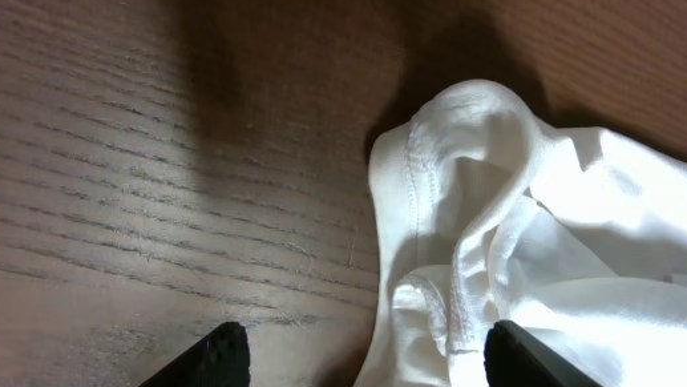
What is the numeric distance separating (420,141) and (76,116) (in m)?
0.10

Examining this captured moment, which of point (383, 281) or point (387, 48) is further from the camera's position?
point (383, 281)

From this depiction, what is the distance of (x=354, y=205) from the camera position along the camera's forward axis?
0.16 metres

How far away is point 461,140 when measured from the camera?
13.3 cm

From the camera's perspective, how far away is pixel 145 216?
0.464 ft

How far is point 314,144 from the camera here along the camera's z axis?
0.474 ft

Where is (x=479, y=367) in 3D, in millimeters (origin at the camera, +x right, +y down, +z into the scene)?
(44, 57, 138)

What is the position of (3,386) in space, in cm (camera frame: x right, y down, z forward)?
(-11.5, 6.5, 15.2)

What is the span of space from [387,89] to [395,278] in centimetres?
6.8

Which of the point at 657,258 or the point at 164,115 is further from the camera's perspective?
the point at 657,258

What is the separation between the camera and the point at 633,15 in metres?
0.15

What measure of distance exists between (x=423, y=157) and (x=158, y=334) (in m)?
0.11

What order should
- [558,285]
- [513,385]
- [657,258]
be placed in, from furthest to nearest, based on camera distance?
1. [657,258]
2. [558,285]
3. [513,385]

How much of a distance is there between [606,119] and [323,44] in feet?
0.38

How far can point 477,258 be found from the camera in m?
0.14

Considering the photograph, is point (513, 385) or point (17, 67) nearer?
point (513, 385)

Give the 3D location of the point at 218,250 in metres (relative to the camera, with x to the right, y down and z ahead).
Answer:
(-0.043, 0.020, 0.151)

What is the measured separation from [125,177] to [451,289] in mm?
107

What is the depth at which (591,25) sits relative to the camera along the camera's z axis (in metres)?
0.15

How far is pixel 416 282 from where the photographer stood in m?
0.14

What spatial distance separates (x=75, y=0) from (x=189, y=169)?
0.05 metres

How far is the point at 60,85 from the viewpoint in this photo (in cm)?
12.3

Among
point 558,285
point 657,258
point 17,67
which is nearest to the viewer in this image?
point 17,67
